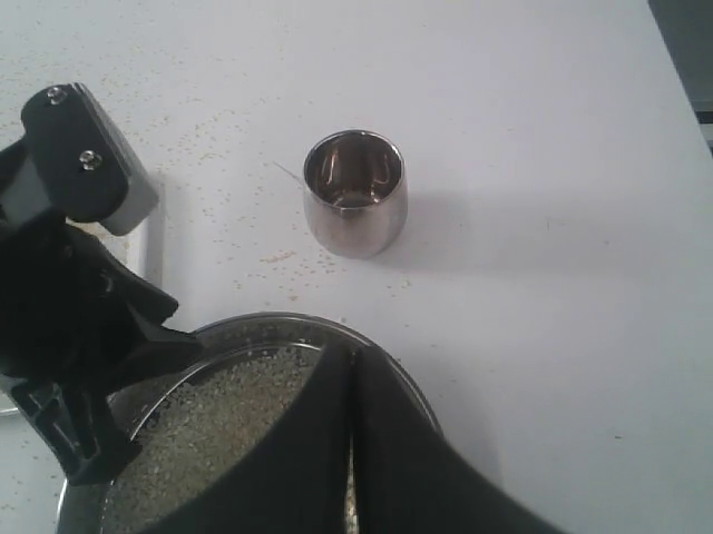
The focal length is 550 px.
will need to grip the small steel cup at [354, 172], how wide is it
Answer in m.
Around 0.067 m

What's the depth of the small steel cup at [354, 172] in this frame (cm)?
Around 40.8 cm

